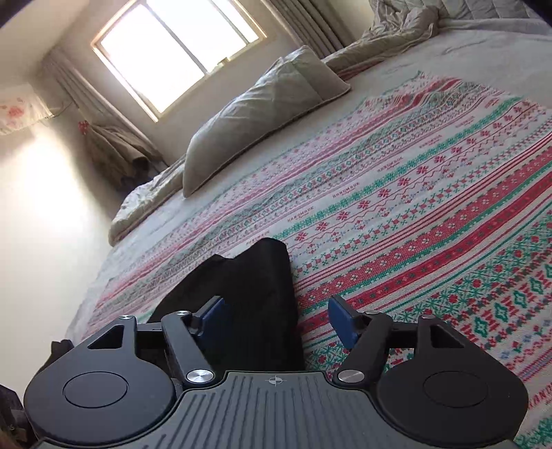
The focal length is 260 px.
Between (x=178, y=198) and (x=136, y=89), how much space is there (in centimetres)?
194.7

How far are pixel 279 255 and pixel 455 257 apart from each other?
0.572 ft

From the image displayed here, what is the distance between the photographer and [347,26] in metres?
1.673

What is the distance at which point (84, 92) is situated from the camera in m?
1.693

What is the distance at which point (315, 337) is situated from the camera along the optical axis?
0.648 feet

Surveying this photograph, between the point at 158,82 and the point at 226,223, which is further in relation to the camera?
the point at 158,82

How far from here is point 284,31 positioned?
1.776m

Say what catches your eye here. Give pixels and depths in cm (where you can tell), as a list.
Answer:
- pants (255, 276): 26.6 cm
- wall (41, 214)

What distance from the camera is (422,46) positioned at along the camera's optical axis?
60.4cm

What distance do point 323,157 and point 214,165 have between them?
48.7 cm

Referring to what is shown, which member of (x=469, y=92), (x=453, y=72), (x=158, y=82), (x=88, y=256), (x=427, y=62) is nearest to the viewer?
(x=469, y=92)

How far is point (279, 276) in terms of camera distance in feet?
0.811

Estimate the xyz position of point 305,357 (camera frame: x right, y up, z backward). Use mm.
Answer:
(22, -96, -189)

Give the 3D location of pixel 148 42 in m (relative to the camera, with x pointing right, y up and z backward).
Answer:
(-1.255, 1.891, -1.707)

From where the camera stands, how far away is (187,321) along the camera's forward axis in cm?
9.0

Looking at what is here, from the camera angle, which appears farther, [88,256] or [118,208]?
[118,208]

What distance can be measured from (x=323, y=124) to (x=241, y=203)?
0.918ft

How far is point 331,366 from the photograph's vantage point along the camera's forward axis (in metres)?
0.171
